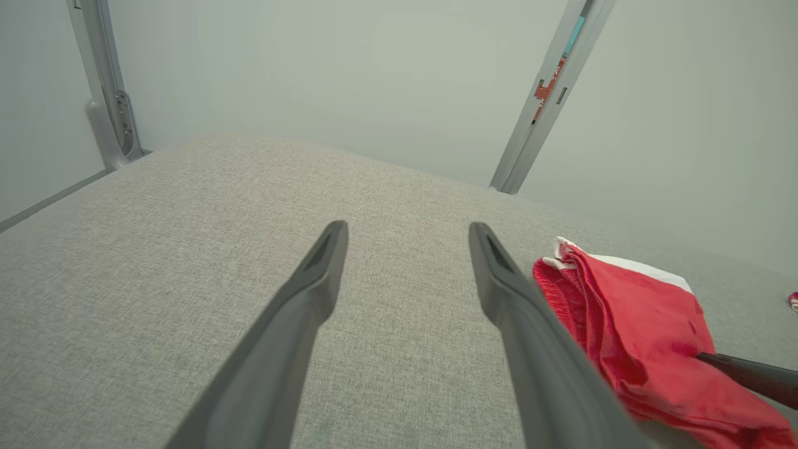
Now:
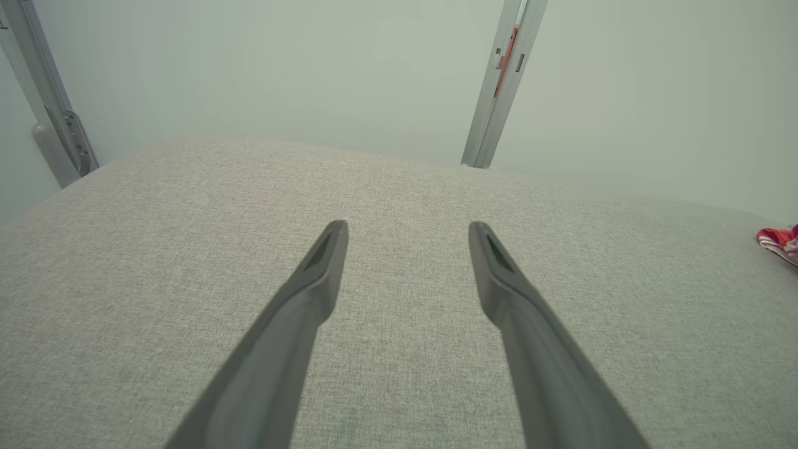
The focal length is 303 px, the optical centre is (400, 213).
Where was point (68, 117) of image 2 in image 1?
[119, 96]
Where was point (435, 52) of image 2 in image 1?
[479, 75]
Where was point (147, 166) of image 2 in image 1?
[202, 157]
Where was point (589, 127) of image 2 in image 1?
[623, 166]
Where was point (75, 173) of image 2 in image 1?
[119, 150]
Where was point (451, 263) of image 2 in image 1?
hidden
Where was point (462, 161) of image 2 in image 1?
[491, 184]
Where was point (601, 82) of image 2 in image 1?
[642, 123]
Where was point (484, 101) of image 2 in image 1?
[521, 129]
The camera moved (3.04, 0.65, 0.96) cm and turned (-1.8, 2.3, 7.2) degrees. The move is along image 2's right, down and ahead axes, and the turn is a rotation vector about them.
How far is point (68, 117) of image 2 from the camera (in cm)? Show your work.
Same point in image 1: (119, 96)
Lens distortion: too large to triangulate
Depth by eye ≈ 72.3 cm
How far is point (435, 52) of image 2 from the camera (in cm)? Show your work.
Same point in image 1: (479, 75)
Lens distortion: small
With the camera's turn undone = (479, 75) rotated by (1.8, -2.3, -7.2) degrees = (449, 56)
Shift in x = 449 - 435 = 14 px
Pixels from centre = 449 - 400 = 49 px
Depth = (focal length · move right - pixels from centre · move ahead) / shift = (303 · 3.04 - 49 · 0.96) / 14 = (921.12 - 47.04) / 14 = 874.08 / 14 = 62.4 cm
